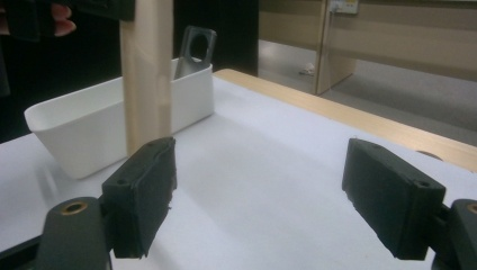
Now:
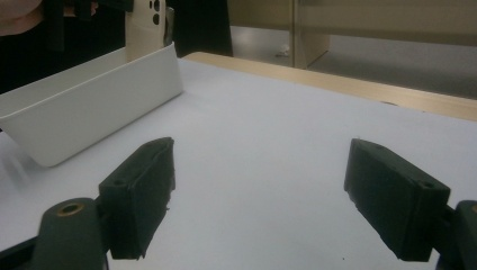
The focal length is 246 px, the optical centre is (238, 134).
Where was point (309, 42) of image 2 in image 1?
[335, 64]
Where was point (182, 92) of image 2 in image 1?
[213, 114]
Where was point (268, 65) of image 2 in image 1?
[299, 93]
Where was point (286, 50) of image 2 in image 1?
[310, 68]
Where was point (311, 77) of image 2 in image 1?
[344, 111]
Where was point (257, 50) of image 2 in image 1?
[280, 65]
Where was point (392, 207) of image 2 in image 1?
on the gripper
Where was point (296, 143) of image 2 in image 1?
[330, 188]
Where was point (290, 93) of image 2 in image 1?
[324, 130]
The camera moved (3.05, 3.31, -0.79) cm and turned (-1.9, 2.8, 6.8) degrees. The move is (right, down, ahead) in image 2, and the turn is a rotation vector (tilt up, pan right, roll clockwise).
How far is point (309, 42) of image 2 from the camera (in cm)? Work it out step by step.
Same point in image 1: (335, 64)
Lens distortion: small
Without the rotation = (335, 64) rotated by (1.9, -2.8, -6.8) degrees = (313, 46)
Disparity in x = 313 - 309 = 4 px, too small to triangulate
Depth by eye ≈ 195.8 cm
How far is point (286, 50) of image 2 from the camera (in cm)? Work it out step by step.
Same point in image 1: (310, 68)
Lens distortion: small
Without the rotation = (310, 68) rotated by (1.9, -2.8, -6.8) degrees = (289, 53)
Disparity in x = 289 - 286 = 3 px, too small to triangulate
Depth by eye ≈ 242.6 cm
